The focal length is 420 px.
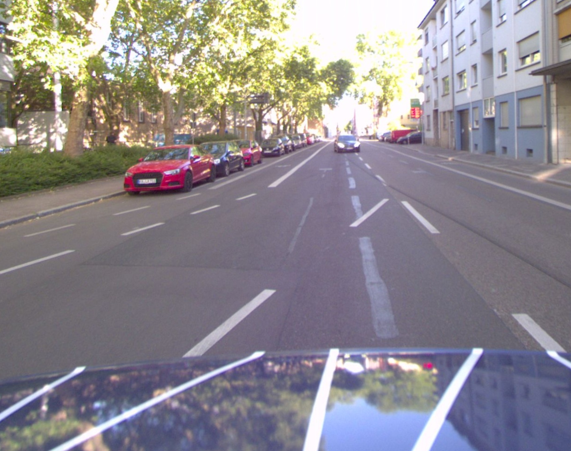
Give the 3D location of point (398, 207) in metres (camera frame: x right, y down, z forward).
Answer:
(2.58, -0.43, 9.39)

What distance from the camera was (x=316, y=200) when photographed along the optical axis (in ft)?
35.5

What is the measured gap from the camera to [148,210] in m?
10.9

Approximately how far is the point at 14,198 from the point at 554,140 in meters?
18.4

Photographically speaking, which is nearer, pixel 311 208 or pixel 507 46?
pixel 311 208

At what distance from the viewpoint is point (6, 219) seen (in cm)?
1022

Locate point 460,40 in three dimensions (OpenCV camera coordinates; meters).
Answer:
(12.81, -13.24, 27.50)

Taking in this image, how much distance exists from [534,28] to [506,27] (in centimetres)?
339

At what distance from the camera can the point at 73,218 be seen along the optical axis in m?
10.5

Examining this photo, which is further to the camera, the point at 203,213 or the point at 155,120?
the point at 155,120

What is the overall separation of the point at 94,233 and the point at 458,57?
28.1 m

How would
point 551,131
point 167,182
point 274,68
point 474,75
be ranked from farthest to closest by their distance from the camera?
point 274,68 → point 474,75 → point 551,131 → point 167,182

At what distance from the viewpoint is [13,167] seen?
44.1ft

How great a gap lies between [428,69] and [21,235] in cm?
3913

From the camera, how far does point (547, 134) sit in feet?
51.7

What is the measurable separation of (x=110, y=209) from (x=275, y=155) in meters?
23.6

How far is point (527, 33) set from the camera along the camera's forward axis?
1684 centimetres

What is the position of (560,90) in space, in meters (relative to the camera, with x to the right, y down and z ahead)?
(10.91, -5.20, 14.85)

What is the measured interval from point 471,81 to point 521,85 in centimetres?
803

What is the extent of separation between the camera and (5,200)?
1203 cm

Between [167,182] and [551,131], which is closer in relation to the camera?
[167,182]

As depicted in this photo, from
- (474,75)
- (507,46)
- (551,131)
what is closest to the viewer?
(551,131)

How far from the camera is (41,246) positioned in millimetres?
7857
